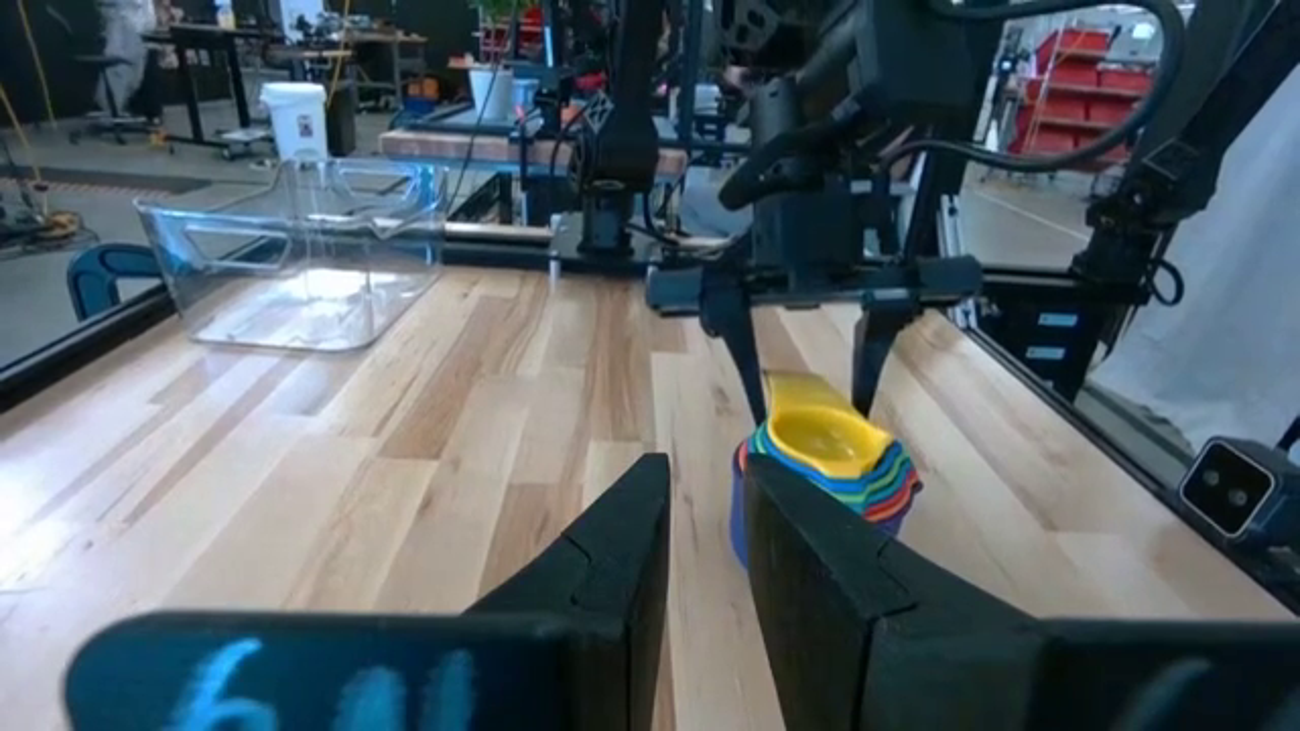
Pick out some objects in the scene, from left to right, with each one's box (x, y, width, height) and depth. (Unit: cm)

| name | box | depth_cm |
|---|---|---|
| blue chair | [67, 244, 93, 77] | 55.8 |
| clear plastic bin | [136, 158, 311, 193] | 48.5 |
| black desk | [142, 24, 140, 122] | 397.0 |
| white plastic bucket | [469, 67, 45, 55] | 207.7 |

